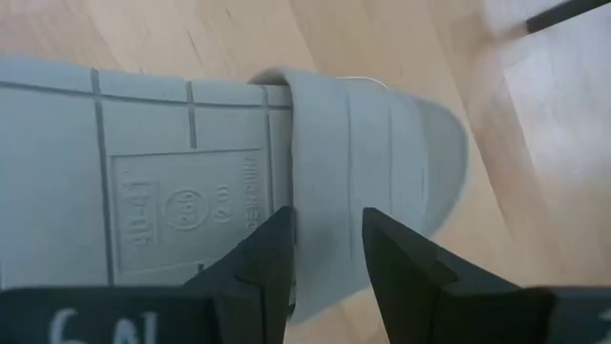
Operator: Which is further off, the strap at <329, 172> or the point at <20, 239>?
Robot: The strap at <329, 172>
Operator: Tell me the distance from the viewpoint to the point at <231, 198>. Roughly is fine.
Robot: Around 106 mm
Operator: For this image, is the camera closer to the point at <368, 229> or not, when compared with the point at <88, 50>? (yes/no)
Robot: Yes
